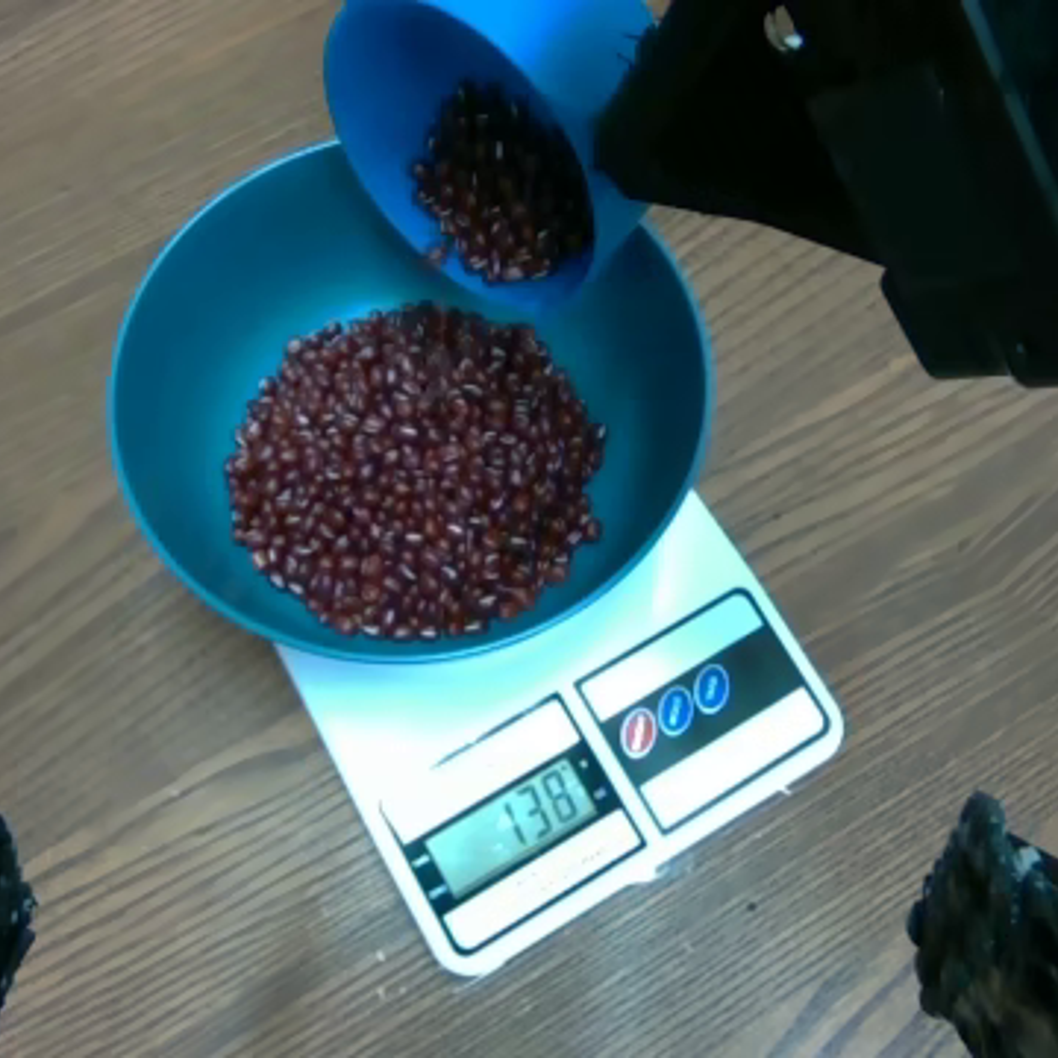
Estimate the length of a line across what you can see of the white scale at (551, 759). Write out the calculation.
Actual size ≈ 15.2 cm
Edges: (363, 822), (771, 607)
Apparent size = sqrt((771 - 363)^2 + (822 - 607)^2) = 461 px
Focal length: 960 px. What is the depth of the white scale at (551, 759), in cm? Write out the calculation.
Depth = focal length * actual size / apparent size = 960 * 15.2 / 461 = 31.7 cm
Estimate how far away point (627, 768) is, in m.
0.308
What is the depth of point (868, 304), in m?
0.390
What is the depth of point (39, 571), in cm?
35.3
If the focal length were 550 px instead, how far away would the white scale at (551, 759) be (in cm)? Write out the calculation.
Depth = focal length * actual size / apparent size = 550 * 15.2 / 461 = 18.1 cm
